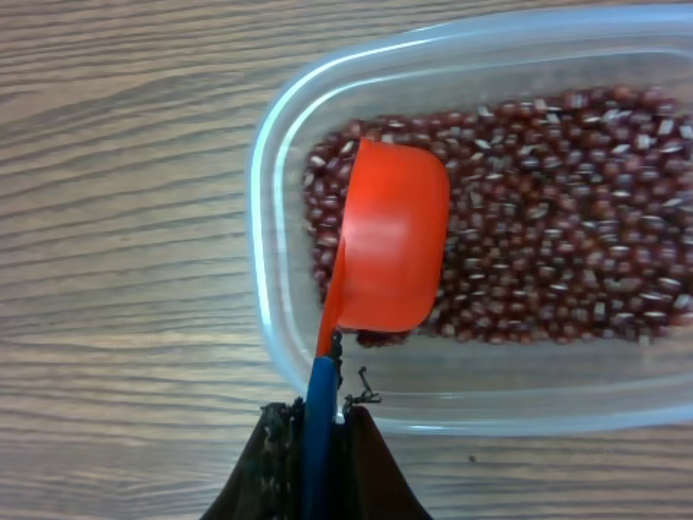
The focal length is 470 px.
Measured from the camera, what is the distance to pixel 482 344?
0.681 feet

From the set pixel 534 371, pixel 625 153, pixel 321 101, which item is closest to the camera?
pixel 321 101

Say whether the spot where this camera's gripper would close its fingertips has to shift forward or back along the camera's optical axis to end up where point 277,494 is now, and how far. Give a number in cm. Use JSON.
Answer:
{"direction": "back", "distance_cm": 3.6}

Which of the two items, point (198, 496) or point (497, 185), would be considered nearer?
point (497, 185)

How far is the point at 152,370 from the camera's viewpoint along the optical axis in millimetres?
220

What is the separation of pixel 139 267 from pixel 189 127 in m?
0.070

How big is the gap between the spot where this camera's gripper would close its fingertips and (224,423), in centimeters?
14.2

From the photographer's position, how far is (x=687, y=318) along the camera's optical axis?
158 millimetres

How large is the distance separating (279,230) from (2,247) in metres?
0.169

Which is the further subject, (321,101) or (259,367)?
(259,367)

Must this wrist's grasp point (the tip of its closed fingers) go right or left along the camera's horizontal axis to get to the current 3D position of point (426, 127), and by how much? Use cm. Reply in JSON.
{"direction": "right", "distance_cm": 3.3}

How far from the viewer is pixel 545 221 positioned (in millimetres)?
176

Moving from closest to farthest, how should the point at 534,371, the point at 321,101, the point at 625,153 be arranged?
the point at 321,101 → the point at 625,153 → the point at 534,371

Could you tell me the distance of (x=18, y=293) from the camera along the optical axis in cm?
22.4

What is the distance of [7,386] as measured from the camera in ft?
0.744

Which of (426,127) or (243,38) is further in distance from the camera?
(243,38)

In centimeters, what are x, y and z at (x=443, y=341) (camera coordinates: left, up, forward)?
(-4.3, -3.6, 20.9)

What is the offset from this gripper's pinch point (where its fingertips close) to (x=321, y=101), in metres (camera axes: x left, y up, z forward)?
(0.005, 0.082, 0.044)

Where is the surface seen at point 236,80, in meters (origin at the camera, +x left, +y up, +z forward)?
(0.050, 0.081, 0.210)

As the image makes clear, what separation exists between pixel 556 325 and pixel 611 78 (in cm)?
8.7

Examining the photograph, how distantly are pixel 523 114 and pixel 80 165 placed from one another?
19.6 centimetres

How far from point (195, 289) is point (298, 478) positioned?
0.542 feet

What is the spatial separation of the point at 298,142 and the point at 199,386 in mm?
134

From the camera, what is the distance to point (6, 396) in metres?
0.227

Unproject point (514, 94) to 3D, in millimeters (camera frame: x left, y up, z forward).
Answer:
(-58, 57, 163)

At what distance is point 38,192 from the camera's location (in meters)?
0.220

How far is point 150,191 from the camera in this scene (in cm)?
21.6
